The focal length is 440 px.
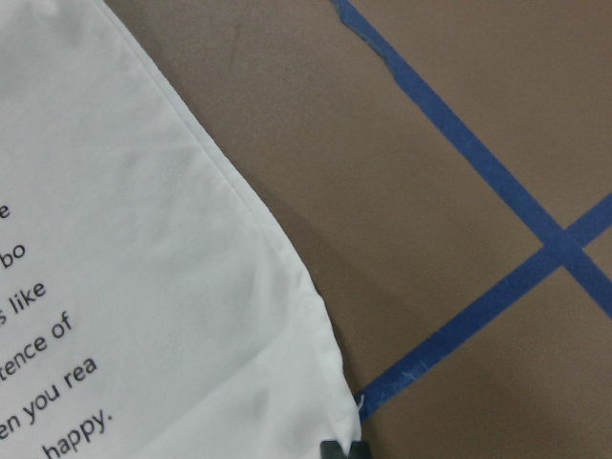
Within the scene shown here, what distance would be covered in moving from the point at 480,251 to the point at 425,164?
0.145 ft

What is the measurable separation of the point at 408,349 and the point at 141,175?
0.147 meters

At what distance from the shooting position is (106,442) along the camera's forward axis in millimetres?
197

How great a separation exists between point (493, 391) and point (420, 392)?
29 mm

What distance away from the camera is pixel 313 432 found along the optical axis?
0.585ft

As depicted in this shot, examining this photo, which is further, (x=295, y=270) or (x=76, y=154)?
(x=76, y=154)

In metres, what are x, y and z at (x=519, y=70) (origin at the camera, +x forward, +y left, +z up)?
(0.195, -0.094, 0.070)

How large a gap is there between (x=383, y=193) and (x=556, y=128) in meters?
0.078

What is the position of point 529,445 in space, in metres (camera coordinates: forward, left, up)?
(0.173, -0.087, -0.085)

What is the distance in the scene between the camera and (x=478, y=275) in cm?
18.5

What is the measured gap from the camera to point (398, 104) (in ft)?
0.660

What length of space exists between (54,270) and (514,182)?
216 millimetres

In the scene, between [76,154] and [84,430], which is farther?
[76,154]

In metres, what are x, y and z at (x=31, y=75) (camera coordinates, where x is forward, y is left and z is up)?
(0.230, 0.144, 0.080)

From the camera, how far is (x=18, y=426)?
0.670 ft

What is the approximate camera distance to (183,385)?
19.5 cm

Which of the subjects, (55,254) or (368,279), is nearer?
(368,279)

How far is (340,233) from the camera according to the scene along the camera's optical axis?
196 mm

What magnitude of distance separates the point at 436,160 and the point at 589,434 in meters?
0.124

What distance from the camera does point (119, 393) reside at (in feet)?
0.653

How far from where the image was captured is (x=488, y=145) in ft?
0.631
